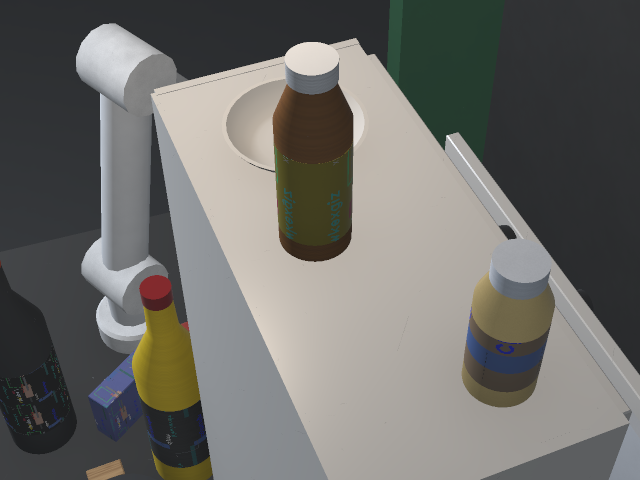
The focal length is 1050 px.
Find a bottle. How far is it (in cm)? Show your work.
Pixel: (313, 156)
Opposite edges: (274, 152), (352, 152)
Apparent size = 352 - 274 = 78 px
Actual size ≈ 4.5 cm
Distance = focal length · actual size / apparent size = 1050 · 4.5 / 78 = 60.6 cm
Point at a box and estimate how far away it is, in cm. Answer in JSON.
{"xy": [116, 401], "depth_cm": 118.1}
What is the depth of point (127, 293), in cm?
122.0
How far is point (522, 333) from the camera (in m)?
0.539
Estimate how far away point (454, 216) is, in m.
0.690
